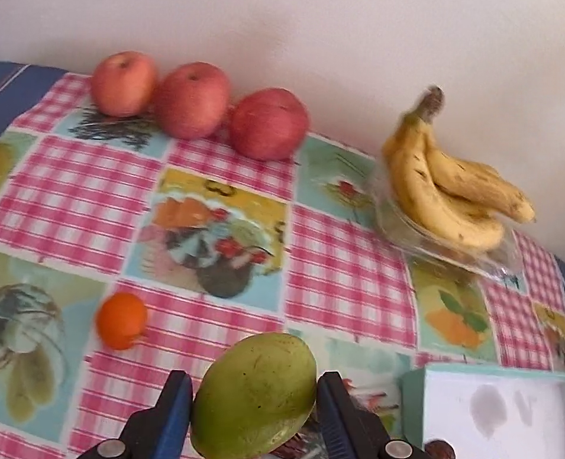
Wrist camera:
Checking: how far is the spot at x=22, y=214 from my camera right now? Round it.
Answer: From where the picture was taken, the spot at x=22, y=214 is about 0.23 m away.
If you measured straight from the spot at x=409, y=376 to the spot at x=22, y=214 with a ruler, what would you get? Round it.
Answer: Taking depth into account, the spot at x=409, y=376 and the spot at x=22, y=214 are 0.33 m apart.
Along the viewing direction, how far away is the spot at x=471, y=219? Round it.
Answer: The z-distance from the camera to the spot at x=471, y=219 is 0.33 m.
